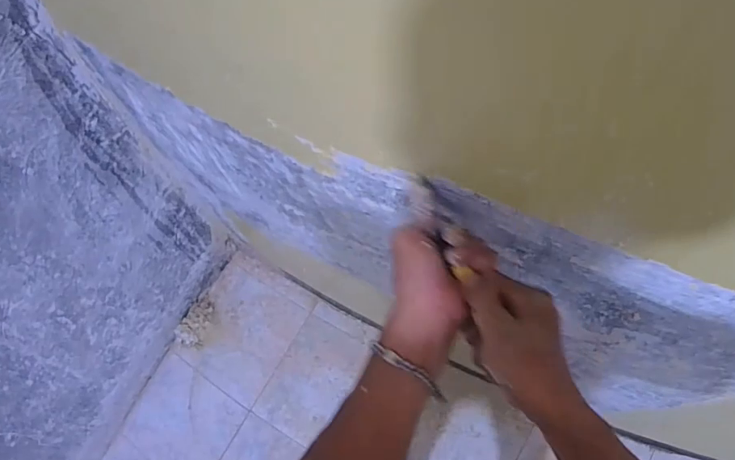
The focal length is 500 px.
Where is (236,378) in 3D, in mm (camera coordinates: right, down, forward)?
(-466, 528, 1650)

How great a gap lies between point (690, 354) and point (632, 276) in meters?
0.208

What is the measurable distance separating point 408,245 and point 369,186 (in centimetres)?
14.9

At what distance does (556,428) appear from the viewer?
0.347 m

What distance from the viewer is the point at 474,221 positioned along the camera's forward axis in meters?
0.473

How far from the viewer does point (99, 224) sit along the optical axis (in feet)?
3.913

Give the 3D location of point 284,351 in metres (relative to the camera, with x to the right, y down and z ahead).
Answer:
(-0.288, 0.417, 1.648)

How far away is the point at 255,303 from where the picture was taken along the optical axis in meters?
1.711

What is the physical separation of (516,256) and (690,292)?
0.592 feet

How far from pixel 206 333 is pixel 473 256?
4.875 feet

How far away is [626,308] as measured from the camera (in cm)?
47.3

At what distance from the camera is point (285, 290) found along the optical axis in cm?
171.2

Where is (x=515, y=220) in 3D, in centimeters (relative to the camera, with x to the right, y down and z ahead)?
(13.2, -0.7, 43.3)

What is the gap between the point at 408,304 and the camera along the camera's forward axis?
406 millimetres

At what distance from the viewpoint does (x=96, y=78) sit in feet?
3.158

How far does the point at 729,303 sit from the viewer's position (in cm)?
35.1
